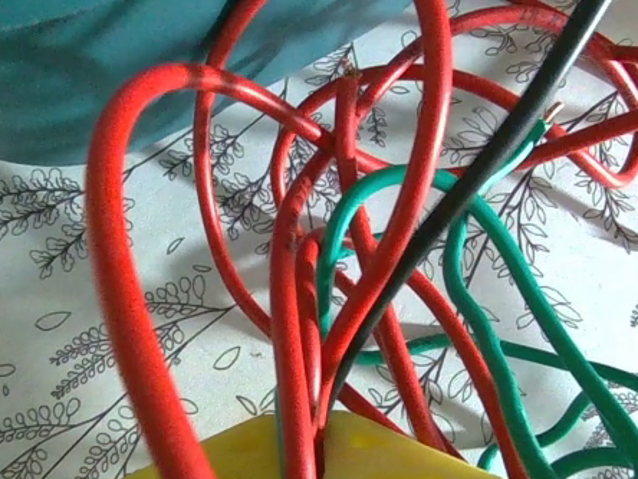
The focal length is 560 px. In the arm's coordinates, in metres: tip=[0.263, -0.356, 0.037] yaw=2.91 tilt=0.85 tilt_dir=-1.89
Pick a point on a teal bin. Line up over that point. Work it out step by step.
Teal bin: pixel (0, 15)
Going straight down, the gripper lands at: (296, 448)
Gap right in the picture: about -0.039 m
Gap up in the picture: about 0.043 m
Picture right, in the arm's axes = (cos(yaw), sin(yaw)) = (cos(2.91), sin(2.91)) = (-0.973, 0.230)
Picture up, in the arm's axes = (-sin(yaw), cos(yaw)) = (-0.230, -0.973)
Move = gap right * picture right + gap up * picture up = -0.039 * (-0.973, 0.230) + 0.043 * (-0.230, -0.973) = (0.028, -0.051) m
Goal = tip + move = (0.263, -0.356) + (0.028, -0.051) = (0.291, -0.407) m
Distance to move = sqrt(0.028^2 + (-0.051)^2) = 0.058 m
Lined up to begin with (within 0.02 m)? 0.058 >= 0.02, so no
